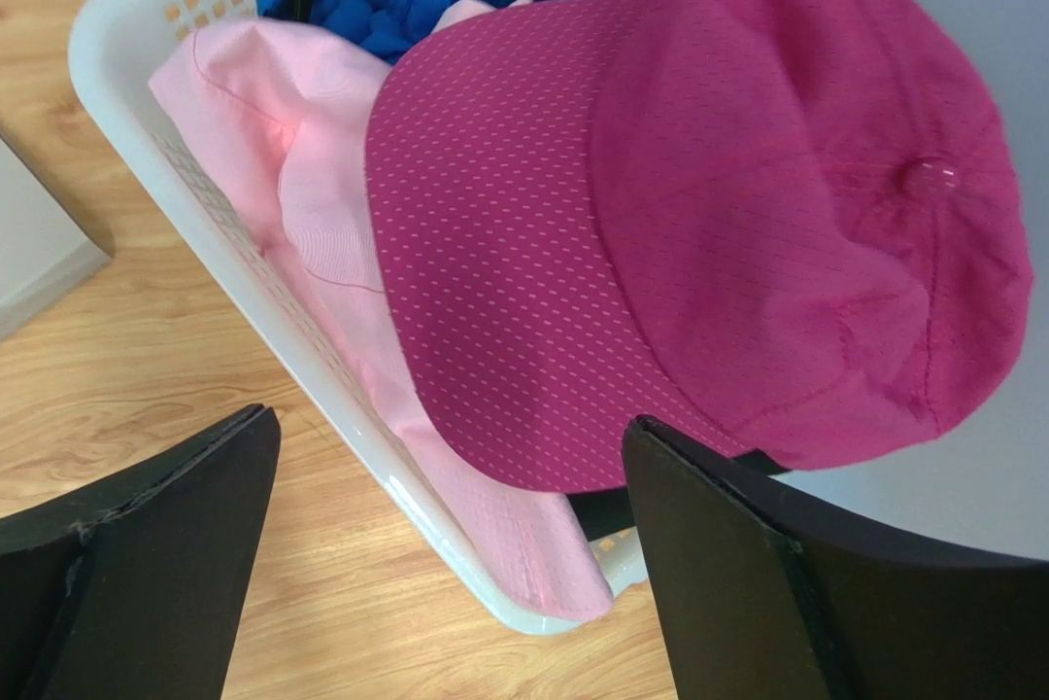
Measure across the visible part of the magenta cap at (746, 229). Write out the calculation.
Actual span ≈ 20.5 cm
Endpoints: (379, 265), (1019, 204)
Span in pixels = sqrt((1019 - 379)^2 + (265 - 204)^2) = 643 px
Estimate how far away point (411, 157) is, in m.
0.194
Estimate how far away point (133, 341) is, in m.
0.352
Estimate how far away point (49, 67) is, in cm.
34.4
